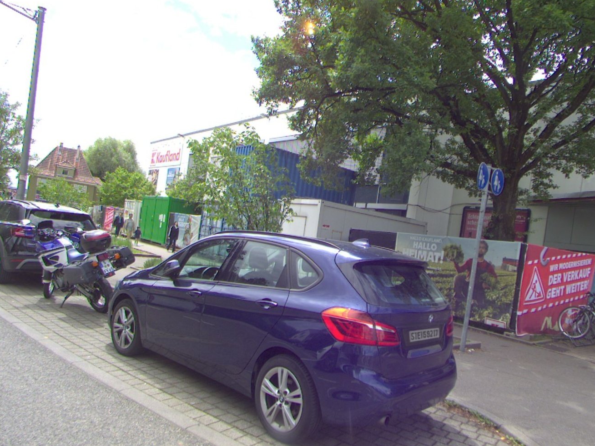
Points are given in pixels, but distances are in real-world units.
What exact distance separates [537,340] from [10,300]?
10.3 meters

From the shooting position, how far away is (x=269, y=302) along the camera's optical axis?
371 centimetres

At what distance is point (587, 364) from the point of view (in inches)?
301

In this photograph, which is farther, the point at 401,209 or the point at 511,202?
the point at 401,209

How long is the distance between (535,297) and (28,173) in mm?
19795

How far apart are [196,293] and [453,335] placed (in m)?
2.42

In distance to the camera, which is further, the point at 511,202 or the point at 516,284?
the point at 511,202

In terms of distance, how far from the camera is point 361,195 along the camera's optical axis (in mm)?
27695

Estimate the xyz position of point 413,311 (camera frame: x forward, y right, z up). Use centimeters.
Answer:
(332, 88, -64)

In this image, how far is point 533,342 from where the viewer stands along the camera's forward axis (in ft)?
30.3

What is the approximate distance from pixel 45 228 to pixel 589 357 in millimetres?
10244

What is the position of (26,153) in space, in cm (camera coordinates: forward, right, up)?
(1788, -1032, 252)

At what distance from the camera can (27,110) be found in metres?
17.9

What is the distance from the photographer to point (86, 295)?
7302 millimetres

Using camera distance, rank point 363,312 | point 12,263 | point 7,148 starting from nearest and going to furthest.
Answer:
point 363,312
point 12,263
point 7,148

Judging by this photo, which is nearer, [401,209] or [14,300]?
[14,300]

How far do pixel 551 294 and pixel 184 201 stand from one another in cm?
2222

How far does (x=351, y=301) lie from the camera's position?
329cm

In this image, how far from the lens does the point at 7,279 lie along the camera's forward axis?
29.5ft

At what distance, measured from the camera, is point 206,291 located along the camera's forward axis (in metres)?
4.36

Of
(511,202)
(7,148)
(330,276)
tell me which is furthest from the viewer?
(7,148)

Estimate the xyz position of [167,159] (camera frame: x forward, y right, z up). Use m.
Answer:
(55.05, -15.45, 7.19)

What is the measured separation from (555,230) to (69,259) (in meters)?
20.9
